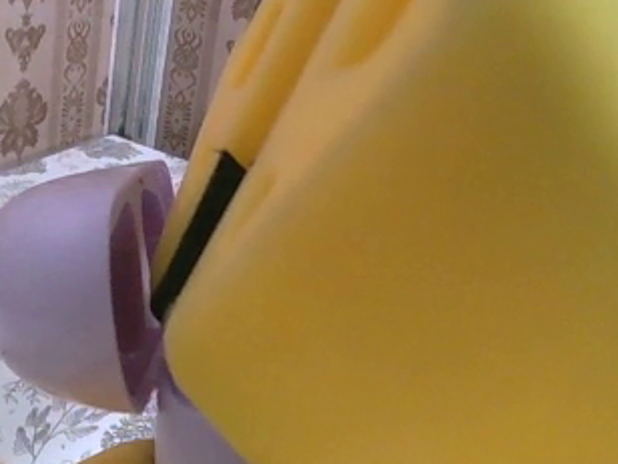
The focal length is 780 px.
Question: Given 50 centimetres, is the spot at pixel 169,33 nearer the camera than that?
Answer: No.

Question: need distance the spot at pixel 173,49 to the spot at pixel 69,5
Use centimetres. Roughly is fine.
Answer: 13 centimetres.

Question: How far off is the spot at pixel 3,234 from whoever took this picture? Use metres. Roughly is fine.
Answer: 0.07 metres.

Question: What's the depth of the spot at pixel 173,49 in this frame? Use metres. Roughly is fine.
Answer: 0.78 metres.

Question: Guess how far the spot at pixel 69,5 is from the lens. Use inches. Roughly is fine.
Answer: 27 inches.

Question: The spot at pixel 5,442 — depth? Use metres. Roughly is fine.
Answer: 0.36 metres.

